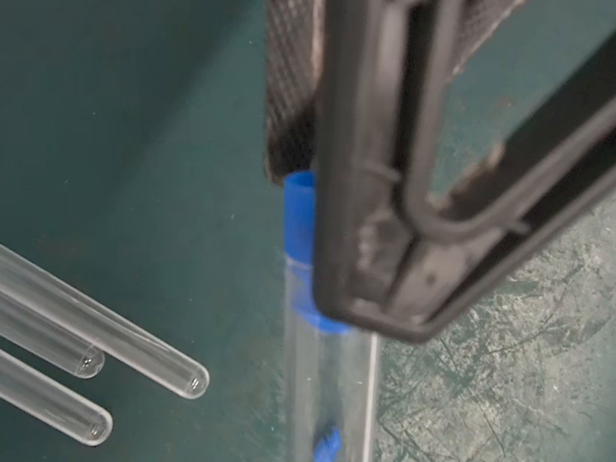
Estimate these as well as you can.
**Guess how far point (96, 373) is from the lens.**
The camera sees point (96, 373) at a depth of 0.204 metres.

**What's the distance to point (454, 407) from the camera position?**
Point (454, 407) lies at roughly 0.211 metres from the camera.

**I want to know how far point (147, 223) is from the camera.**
The camera depth at point (147, 223) is 0.210 metres.

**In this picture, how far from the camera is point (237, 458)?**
Point (237, 458) lies at roughly 0.205 metres from the camera.

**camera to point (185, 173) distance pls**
The camera sees point (185, 173) at a depth of 0.212 metres.

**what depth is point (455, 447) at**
The camera is separated from point (455, 447) by 0.210 metres.

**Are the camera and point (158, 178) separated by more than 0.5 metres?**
No.

